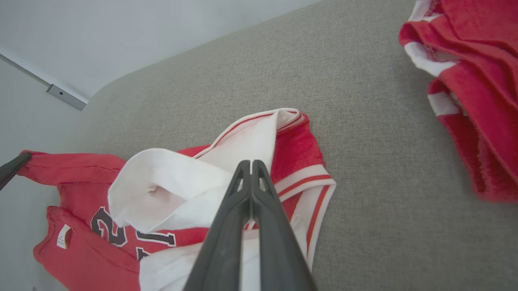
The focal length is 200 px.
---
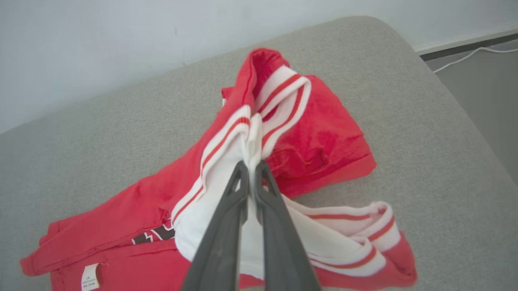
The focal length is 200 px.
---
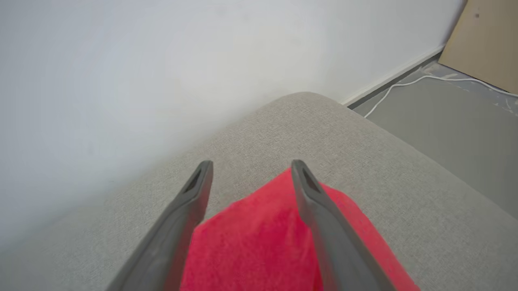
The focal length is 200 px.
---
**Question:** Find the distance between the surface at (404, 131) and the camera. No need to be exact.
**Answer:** About 66 centimetres

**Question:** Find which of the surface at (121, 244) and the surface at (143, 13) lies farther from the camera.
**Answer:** The surface at (143, 13)

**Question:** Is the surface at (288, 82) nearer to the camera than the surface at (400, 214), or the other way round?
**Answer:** The surface at (400, 214)

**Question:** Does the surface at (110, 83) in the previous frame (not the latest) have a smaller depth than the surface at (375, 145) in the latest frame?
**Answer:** No

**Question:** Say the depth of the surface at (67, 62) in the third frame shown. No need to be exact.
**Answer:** About 27 centimetres

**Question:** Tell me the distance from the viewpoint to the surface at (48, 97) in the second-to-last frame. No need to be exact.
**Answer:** About 55 centimetres

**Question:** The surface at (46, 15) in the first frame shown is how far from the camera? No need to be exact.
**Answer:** About 53 centimetres

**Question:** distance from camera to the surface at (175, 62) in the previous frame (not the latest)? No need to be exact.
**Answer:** About 54 centimetres

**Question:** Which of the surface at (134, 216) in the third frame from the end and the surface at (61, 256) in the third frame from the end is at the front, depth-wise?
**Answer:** The surface at (134, 216) in the third frame from the end

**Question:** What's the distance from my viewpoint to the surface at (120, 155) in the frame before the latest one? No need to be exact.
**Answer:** About 32 centimetres

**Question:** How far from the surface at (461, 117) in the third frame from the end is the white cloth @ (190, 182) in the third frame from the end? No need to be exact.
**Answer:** About 18 centimetres

